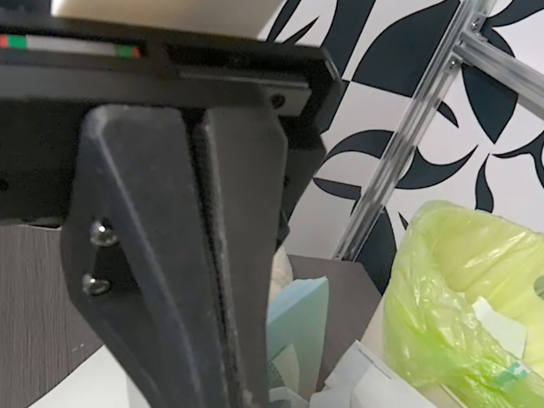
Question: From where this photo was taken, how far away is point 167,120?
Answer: 119 mm

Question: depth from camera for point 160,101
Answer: 121 mm

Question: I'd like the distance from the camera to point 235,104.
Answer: 130 mm

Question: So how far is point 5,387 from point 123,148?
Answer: 522 mm

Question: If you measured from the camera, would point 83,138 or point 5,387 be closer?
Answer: Point 83,138

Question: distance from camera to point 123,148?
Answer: 112 mm

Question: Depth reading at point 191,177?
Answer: 117 mm

